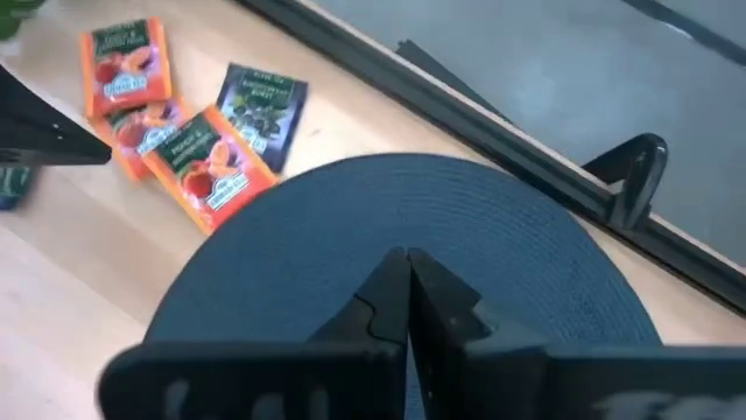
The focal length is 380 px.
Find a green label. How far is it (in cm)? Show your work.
Location: (120, 39)
Opposite edges: (94, 44), (147, 33)
Span in pixels = √((147 - 94)² + (44 - 33)²) = 54 px
True span ≈ 4.1 cm
Depth = focal length × true span / span in pixels = 380 × 4.1 / 54 = 28.9 cm
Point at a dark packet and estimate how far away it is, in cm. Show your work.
Location: (262, 97)
Opposite edges: (217, 102), (295, 129)
Span in pixels = √((295 - 217)² + (129 - 102)²) = 83 px
True span ≈ 6.5 cm
Depth = focal length × true span / span in pixels = 380 × 6.5 / 83 = 29.8 cm
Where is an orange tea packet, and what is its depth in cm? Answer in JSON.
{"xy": [133, 128], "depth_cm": 28.1}
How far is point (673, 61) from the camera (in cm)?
129.7
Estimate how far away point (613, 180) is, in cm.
29.4
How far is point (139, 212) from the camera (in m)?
0.272
